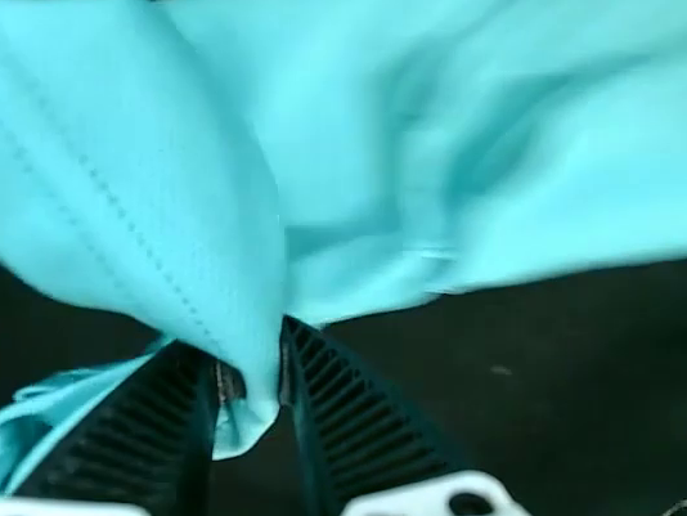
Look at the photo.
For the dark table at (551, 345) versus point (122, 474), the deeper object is the dark table at (551, 345).
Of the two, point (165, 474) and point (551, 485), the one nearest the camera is point (165, 474).
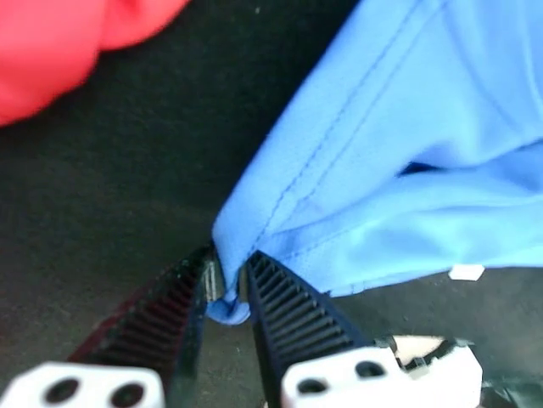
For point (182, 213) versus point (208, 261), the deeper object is point (182, 213).
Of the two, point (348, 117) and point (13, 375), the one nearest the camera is point (348, 117).
